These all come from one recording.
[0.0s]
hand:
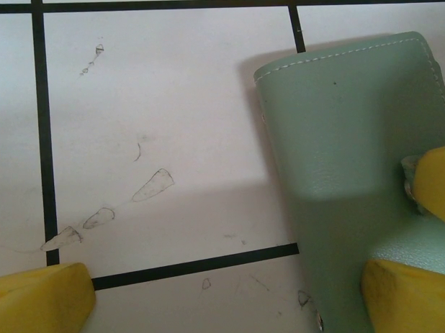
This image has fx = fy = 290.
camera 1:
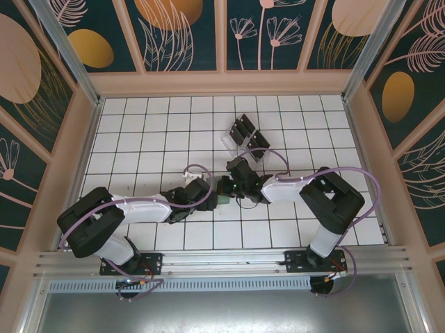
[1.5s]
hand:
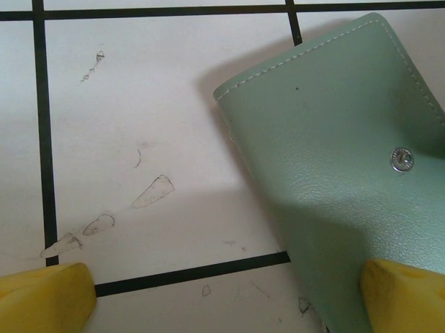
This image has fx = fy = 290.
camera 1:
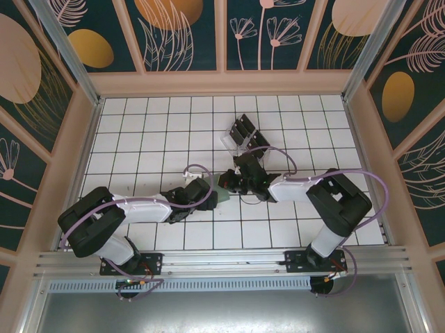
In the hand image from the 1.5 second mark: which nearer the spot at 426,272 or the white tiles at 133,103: spot at 426,272
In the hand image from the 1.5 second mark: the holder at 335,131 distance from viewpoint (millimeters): 98
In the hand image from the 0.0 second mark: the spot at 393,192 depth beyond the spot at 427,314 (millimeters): 29
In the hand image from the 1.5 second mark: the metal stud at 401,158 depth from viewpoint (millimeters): 99
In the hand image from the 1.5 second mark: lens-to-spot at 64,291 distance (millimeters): 82
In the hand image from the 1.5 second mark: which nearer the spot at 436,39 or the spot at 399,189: spot at 399,189
